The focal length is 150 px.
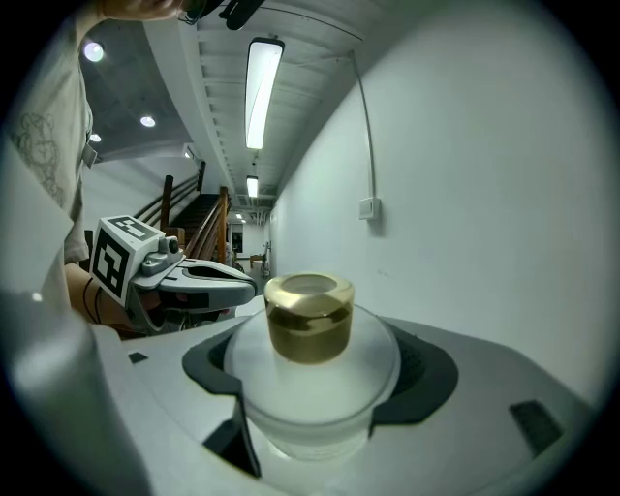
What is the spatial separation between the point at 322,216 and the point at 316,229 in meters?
0.139

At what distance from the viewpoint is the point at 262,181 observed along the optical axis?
10.898 ft

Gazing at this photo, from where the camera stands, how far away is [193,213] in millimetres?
3451

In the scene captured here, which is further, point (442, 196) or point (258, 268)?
point (258, 268)

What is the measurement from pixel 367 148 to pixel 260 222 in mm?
4457

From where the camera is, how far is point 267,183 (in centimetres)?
343.8

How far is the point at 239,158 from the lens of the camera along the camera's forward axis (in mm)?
2207

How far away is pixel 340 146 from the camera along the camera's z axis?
83.2 cm

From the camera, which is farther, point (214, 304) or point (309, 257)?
point (309, 257)

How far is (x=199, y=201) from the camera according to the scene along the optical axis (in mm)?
3970

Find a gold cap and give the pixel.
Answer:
[309,318]

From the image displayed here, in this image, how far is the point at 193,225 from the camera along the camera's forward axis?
313.1 centimetres

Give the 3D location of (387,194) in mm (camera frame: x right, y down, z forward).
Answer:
(300, -205, 523)

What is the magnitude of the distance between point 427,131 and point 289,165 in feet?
7.836

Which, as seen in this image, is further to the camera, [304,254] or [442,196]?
[304,254]

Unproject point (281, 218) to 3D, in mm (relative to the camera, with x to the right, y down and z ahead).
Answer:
(-601, -553, 2851)

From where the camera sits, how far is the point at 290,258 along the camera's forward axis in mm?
2089

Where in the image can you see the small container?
(310, 373)

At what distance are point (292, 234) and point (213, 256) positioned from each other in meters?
2.140
